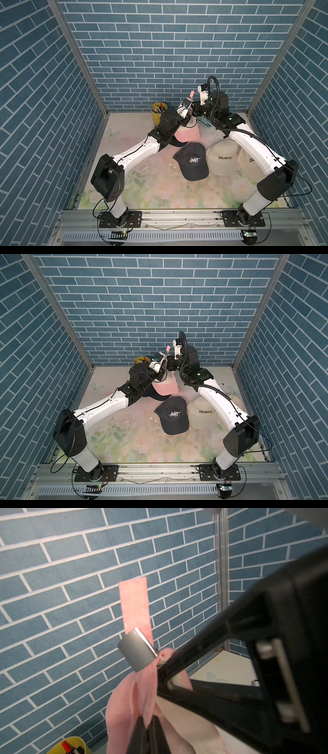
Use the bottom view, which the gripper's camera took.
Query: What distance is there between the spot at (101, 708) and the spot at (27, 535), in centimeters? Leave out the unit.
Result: 46.9
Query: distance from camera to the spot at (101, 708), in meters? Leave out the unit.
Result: 0.433
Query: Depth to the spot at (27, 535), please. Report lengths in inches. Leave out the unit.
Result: 10.3
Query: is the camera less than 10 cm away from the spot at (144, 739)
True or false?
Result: true
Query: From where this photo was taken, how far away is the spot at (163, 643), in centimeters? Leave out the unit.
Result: 54.3
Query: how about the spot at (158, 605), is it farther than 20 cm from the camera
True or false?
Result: true
